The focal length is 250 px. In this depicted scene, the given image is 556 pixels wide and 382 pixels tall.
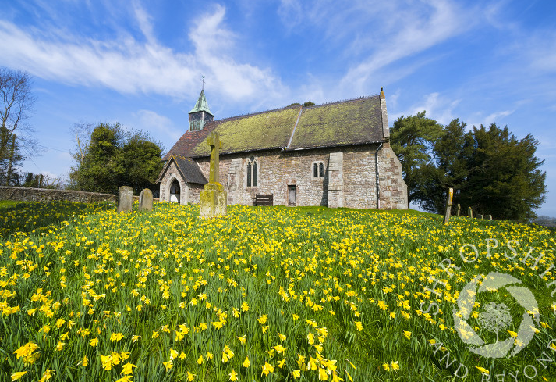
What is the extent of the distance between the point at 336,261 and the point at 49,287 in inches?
165

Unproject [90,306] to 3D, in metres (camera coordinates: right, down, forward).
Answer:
(-1.87, 1.14, 2.45)

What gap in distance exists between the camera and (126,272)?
3470mm

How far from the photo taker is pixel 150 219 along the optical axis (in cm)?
850

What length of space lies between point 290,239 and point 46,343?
16.5 feet

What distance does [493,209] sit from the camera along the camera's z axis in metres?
30.0

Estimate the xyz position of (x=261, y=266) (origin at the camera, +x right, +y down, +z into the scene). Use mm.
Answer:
(-275, 1262, 4155)

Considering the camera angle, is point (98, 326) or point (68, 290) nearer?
point (98, 326)

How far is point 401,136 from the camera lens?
37.9 meters

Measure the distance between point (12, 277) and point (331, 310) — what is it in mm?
3534

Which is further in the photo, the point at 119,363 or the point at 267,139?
the point at 267,139

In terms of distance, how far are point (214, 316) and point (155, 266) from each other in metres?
1.55

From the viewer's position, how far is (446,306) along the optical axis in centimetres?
290

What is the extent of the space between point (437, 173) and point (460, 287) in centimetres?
3518

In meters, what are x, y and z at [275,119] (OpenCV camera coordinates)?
(-0.26, -7.75, 26.71)

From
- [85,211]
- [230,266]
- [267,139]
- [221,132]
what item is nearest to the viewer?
[230,266]

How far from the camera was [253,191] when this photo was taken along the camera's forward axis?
24534 millimetres

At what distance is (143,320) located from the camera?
2.48 metres

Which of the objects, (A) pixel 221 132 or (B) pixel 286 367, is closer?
(B) pixel 286 367

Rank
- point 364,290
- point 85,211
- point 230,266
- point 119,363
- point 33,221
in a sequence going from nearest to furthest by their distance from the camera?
point 119,363 → point 364,290 → point 230,266 → point 33,221 → point 85,211

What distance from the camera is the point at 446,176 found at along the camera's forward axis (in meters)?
33.2

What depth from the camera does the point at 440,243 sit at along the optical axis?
623 cm

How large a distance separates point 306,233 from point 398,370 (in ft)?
16.7
